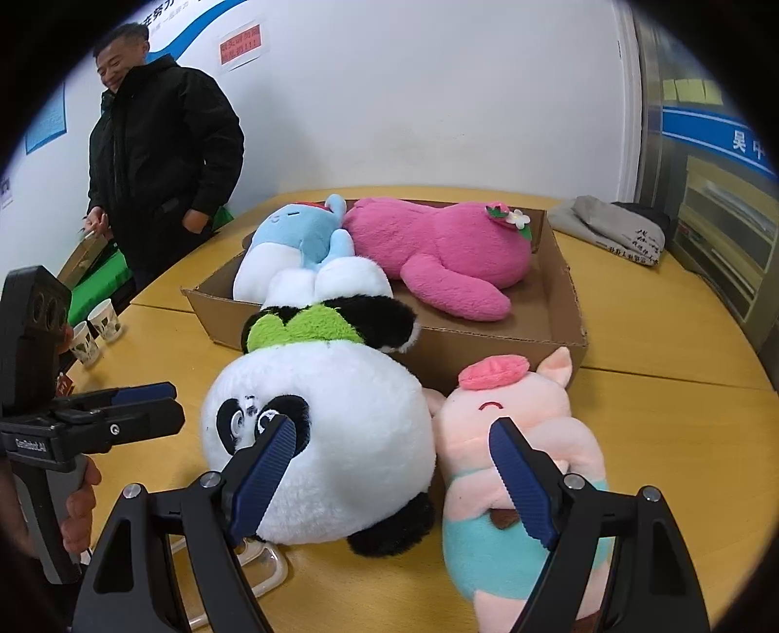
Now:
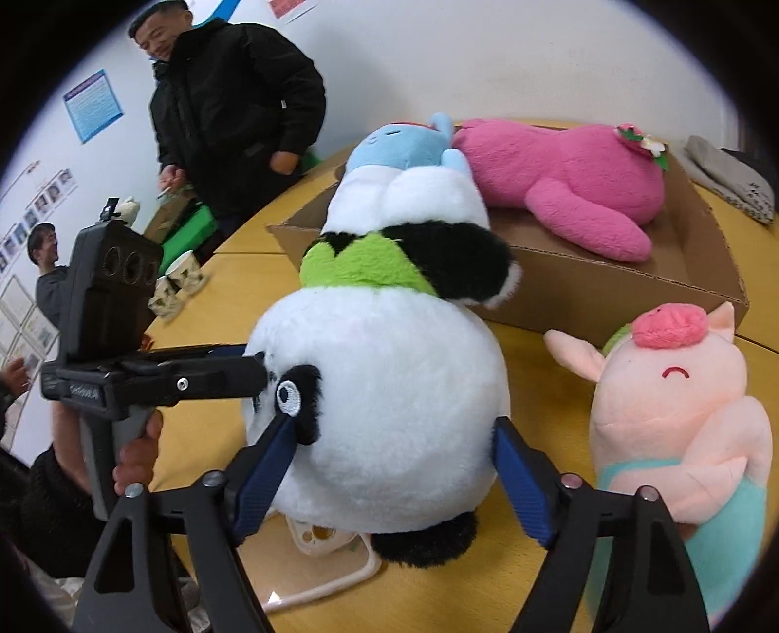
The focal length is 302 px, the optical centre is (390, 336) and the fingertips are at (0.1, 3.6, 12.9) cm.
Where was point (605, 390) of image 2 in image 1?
[438, 422]
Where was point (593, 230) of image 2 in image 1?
[455, 298]
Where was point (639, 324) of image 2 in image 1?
[462, 374]
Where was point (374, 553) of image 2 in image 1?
[282, 563]
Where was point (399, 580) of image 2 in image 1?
[304, 584]
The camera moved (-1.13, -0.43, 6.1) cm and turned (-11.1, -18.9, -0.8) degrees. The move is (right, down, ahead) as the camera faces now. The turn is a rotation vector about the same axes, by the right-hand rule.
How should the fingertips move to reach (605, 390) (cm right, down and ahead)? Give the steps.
Match in image 1: (438, 422)
Lens distortion: too large to triangulate
Estimated depth ≈ 11.6 cm
Right of the camera ≈ 10.3 cm
Down from the camera ≈ 2.6 cm
From the fingertips = (right, down, depth) - fingertips = (10.3, 2.6, 11.6) - (0.1, 3.6, 12.9) = (10.2, -1.0, -1.3) cm
Is that point where the fingertips would close? no
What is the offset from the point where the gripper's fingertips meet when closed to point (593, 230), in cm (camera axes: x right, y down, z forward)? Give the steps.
Match in image 1: (455, 298)
Lens distortion: too large to triangulate
Estimated depth ≈ 22.6 cm
Right of the camera ≈ 19.4 cm
Down from the camera ≈ -10.1 cm
From the fingertips = (right, down, depth) - fingertips = (19.4, -10.1, 22.6) - (0.1, 3.6, 12.9) = (19.3, -13.7, 9.7) cm
Is that point where the fingertips would close? no
